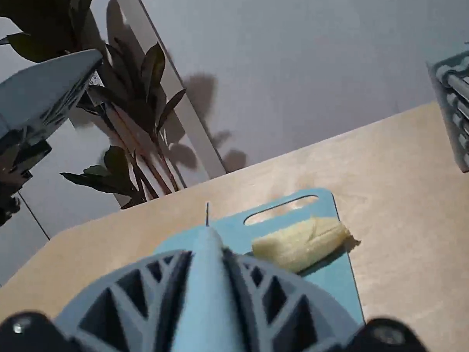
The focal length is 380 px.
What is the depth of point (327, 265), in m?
0.254
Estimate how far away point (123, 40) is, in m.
1.480
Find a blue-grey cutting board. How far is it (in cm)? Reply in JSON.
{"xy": [333, 274], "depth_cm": 24.3}
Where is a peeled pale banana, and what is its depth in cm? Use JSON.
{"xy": [298, 245], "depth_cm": 25.9}
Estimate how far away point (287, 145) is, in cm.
168.0
